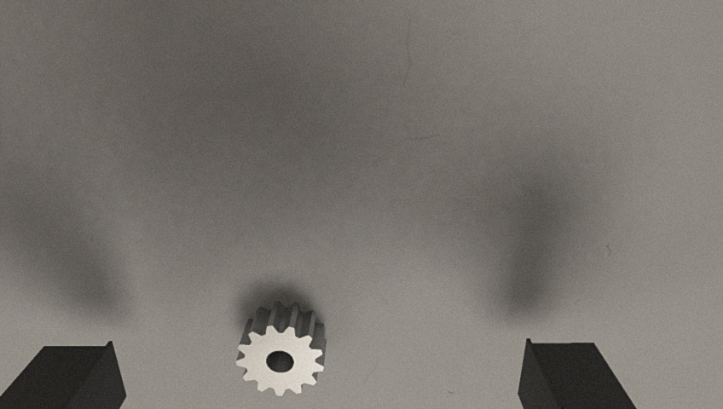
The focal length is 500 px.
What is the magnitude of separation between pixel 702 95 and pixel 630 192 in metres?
0.025

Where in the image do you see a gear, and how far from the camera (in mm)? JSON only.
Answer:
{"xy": [286, 336], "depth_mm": 119}

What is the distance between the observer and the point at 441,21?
0.101 meters

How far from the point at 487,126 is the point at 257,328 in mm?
72

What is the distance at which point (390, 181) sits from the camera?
11.5 cm

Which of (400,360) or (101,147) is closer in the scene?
(101,147)

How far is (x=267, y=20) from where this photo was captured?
10.1 cm

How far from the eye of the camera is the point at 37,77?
0.347 ft

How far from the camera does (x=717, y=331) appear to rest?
0.429 ft

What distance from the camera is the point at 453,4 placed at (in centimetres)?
10.0

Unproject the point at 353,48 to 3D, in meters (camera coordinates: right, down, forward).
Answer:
(-0.002, -0.032, 0.103)

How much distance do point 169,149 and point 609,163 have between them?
10.0 centimetres

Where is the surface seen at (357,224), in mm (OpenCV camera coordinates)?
(-1, 5, 119)

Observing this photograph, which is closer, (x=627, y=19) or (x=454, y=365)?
(x=627, y=19)

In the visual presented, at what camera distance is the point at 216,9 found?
0.330 ft

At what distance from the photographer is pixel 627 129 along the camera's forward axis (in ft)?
0.360

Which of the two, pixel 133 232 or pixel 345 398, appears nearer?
pixel 133 232

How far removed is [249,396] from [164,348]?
27 millimetres
